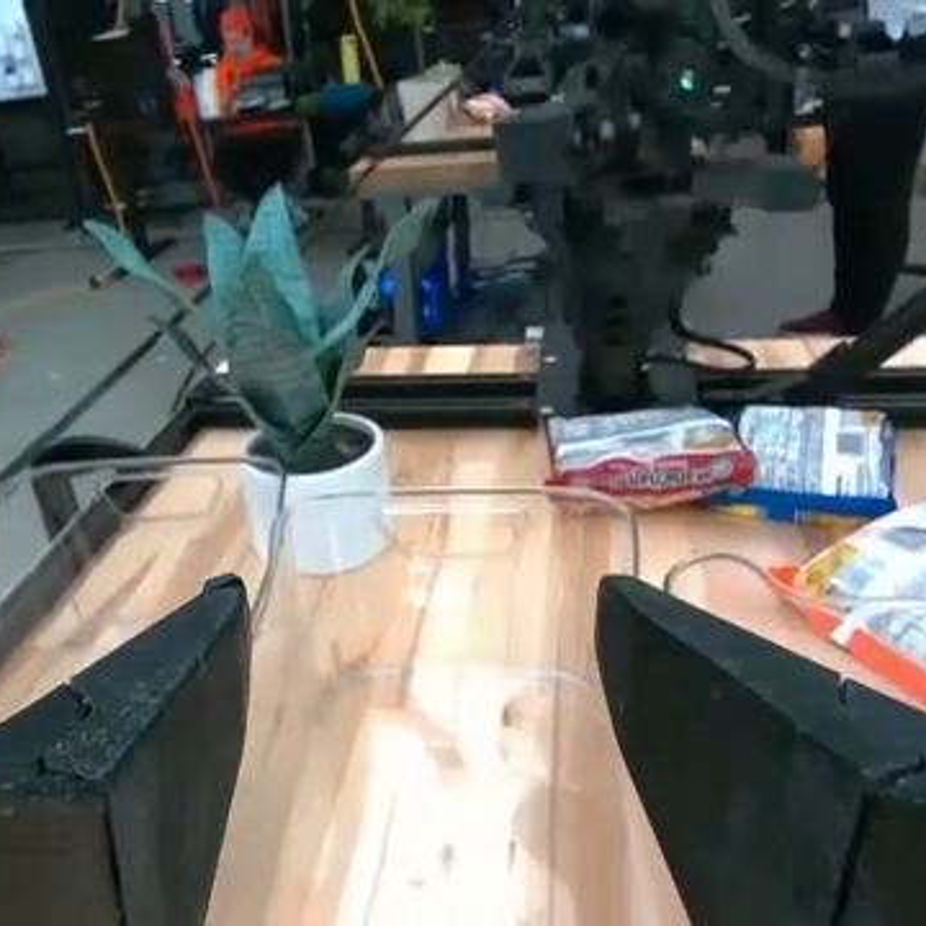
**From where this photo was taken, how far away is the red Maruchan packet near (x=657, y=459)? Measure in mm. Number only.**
567

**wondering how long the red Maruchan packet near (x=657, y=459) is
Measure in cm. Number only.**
13.0

